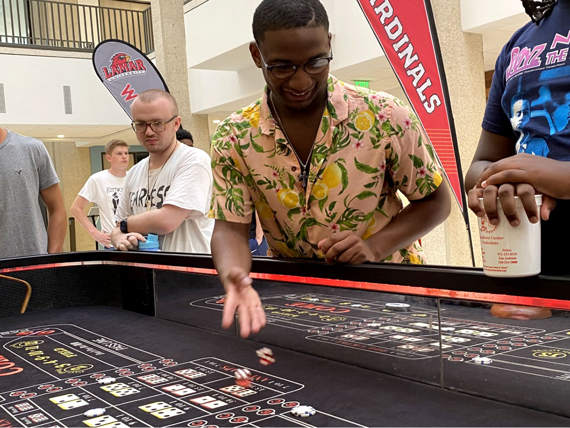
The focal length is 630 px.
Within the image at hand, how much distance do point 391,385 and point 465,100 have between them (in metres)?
4.69

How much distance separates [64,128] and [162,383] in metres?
10.0

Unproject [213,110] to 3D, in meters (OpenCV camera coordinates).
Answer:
(-1.03, -1.50, 9.15)

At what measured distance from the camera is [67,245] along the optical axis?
13.2m

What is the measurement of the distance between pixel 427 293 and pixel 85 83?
10.0m

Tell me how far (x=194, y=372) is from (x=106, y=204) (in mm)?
3869

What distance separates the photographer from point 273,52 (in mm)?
1340

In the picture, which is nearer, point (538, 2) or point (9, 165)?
point (538, 2)

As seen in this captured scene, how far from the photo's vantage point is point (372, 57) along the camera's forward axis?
20.6ft

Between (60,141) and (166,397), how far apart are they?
11893 millimetres

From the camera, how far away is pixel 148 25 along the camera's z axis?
37.3 feet

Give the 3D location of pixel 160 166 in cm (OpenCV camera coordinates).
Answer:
(-55, -21, 278)

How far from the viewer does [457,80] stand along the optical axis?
5484 mm

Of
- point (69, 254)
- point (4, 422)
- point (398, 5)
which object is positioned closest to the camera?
point (4, 422)

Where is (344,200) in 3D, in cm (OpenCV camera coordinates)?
(15, -3, 154)

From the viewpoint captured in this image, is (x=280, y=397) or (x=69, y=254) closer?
(x=280, y=397)

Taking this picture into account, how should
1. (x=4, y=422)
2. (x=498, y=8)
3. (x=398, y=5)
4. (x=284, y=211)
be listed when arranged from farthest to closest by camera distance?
1. (x=498, y=8)
2. (x=398, y=5)
3. (x=284, y=211)
4. (x=4, y=422)

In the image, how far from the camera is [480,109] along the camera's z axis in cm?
559

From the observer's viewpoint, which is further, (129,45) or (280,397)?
(129,45)

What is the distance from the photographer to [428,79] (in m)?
3.87

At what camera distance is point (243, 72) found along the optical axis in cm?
840

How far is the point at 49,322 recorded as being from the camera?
7.01 feet

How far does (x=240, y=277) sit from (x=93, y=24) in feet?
40.0
